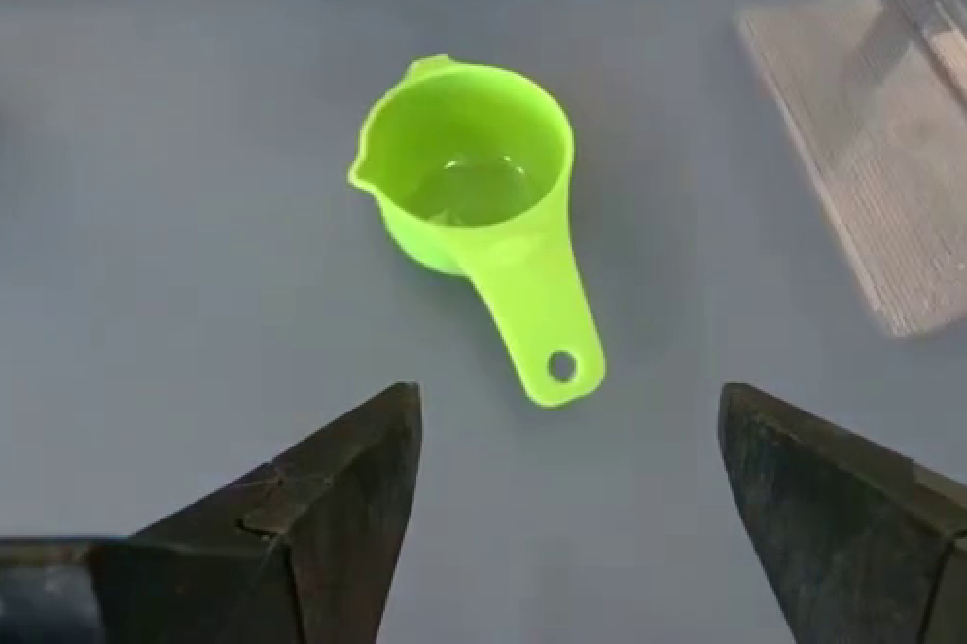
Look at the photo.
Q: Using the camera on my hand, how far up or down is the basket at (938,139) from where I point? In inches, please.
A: Up: 1.1 inches
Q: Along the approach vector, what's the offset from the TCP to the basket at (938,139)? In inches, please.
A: About 7.5 inches
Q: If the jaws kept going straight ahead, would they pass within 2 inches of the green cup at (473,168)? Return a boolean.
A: True
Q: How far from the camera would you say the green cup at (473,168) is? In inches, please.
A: About 10.3 inches
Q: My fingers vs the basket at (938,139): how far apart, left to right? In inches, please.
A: Right: 7.0 inches
